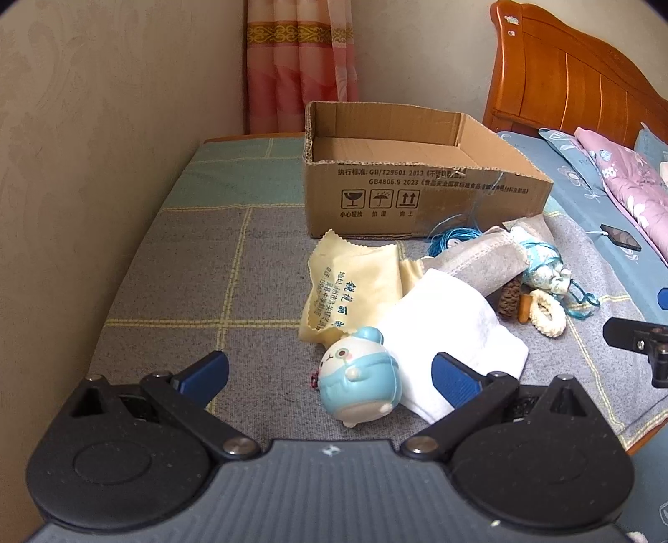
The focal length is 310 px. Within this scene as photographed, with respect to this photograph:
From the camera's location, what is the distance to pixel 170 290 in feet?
0.778

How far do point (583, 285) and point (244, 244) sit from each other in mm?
357

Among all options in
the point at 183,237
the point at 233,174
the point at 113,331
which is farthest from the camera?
the point at 233,174

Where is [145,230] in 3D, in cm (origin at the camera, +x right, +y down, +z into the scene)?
(-21.1, -5.8, 30.7)

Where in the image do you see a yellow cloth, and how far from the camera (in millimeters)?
[351, 284], 238 millimeters

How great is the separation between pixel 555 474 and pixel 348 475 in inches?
1.66

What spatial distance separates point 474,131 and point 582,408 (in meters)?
0.446

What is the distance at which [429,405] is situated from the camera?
16.6cm

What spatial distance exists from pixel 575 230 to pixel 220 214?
0.448 meters

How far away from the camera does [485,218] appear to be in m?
0.275

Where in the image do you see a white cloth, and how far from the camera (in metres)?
[451, 334], 0.192 metres

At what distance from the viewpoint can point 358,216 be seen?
26.8cm

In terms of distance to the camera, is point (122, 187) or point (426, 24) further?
point (426, 24)

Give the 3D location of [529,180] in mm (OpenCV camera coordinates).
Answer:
(191, -97, 243)

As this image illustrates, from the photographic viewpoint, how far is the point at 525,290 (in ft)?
0.796

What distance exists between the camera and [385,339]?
0.198 m

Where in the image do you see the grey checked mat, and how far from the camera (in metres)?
(175, 267), 0.255 metres

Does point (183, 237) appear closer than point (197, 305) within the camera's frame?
No

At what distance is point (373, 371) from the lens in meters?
0.148

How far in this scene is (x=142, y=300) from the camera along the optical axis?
22.9 cm

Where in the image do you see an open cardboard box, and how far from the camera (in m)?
(418,196), 0.256 m
